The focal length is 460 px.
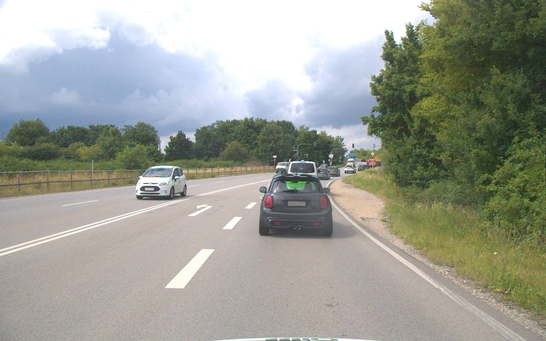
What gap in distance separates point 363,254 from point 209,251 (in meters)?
2.86

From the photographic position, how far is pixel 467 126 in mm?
12629

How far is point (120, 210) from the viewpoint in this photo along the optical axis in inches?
644

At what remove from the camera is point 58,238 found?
996 centimetres

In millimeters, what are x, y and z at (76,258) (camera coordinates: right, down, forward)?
(-3398, 1459, 7761)

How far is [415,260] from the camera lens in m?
7.92

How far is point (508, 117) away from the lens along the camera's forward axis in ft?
39.2

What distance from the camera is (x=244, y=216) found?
1488cm

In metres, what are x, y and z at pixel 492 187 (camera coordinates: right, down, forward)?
(5.29, 0.46, 11.28)

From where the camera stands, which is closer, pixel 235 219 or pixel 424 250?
pixel 424 250

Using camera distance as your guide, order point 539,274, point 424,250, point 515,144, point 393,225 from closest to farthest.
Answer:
point 539,274 < point 424,250 < point 515,144 < point 393,225

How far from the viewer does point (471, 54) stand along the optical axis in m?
14.6

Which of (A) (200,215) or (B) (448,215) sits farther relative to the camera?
(A) (200,215)

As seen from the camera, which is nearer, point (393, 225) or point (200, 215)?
point (393, 225)

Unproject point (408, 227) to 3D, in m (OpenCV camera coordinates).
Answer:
(3.27, 1.43, 11.50)

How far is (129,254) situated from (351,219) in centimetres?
796

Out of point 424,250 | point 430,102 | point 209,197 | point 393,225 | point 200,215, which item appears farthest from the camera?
point 209,197

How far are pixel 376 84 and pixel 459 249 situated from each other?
19.2 metres

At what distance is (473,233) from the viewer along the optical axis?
10.8m

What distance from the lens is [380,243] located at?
960 cm

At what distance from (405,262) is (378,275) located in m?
1.30

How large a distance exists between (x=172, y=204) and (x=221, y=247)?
35.6 ft

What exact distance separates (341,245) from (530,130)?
5.59 m
